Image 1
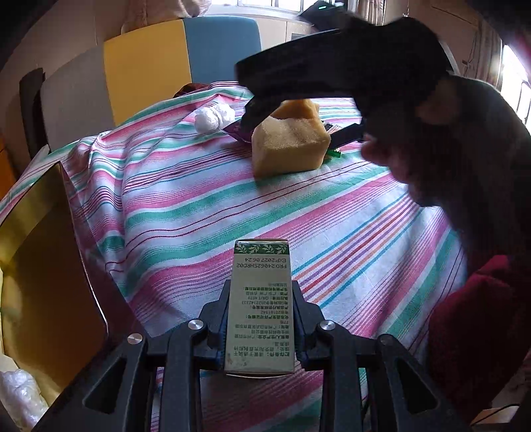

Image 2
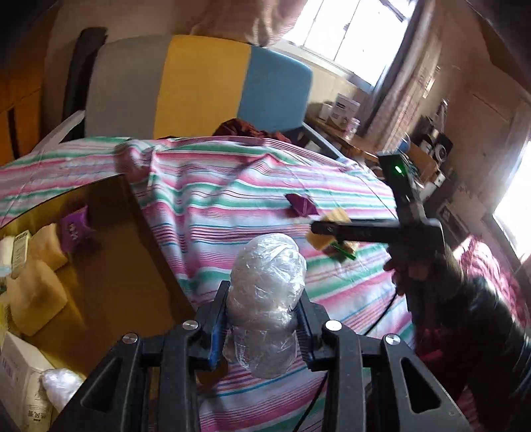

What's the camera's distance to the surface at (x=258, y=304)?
~0.091 metres.
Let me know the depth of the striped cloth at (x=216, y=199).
~0.317 metres.
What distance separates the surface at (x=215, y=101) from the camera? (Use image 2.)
~0.767 metres.
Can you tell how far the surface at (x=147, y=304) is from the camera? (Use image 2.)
~0.183 metres.
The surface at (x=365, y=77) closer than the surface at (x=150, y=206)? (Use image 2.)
No.
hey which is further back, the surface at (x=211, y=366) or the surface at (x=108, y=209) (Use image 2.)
The surface at (x=108, y=209).
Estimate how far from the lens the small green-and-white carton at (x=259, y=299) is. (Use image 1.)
~0.088 metres.
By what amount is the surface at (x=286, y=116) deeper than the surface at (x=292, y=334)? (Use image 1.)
~0.115 metres.
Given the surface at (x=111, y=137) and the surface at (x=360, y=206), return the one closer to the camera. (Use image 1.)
The surface at (x=360, y=206).
